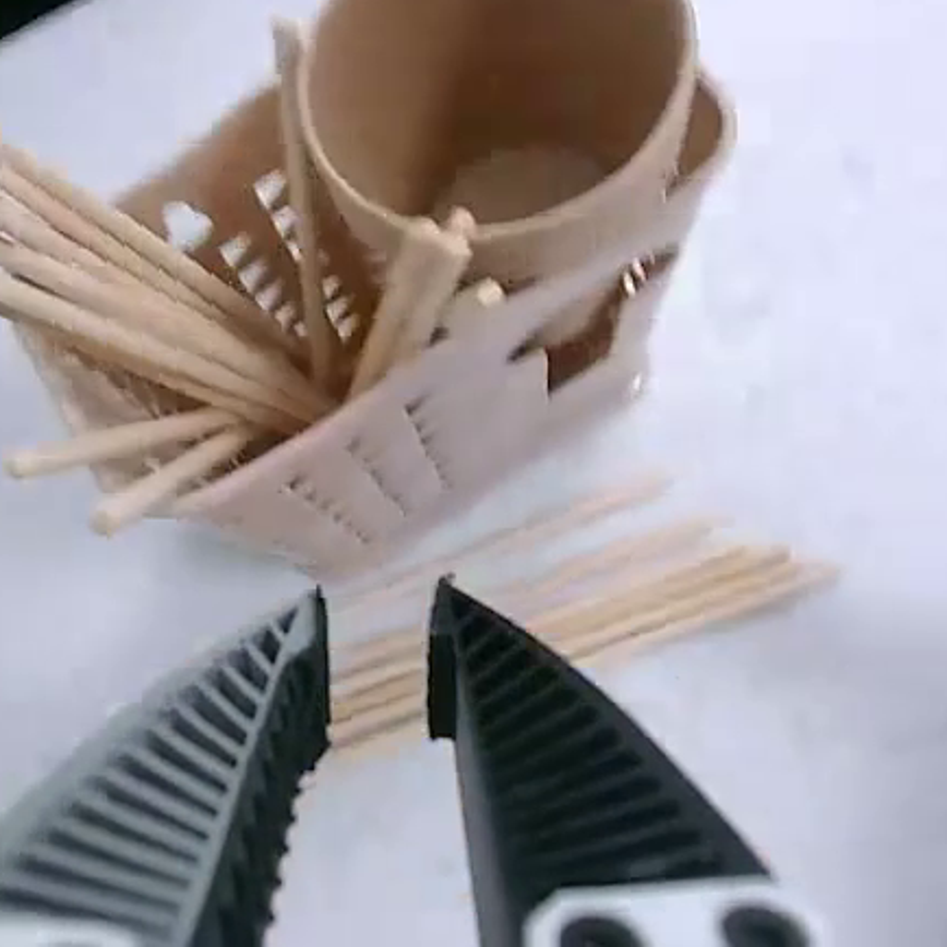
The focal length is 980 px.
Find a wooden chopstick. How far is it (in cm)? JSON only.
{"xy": [132, 439], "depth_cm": 20.5}
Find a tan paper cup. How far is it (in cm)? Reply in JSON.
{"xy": [500, 64], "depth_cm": 23.1}
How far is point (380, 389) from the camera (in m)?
0.20
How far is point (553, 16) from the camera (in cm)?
21.3
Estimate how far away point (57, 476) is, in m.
0.38
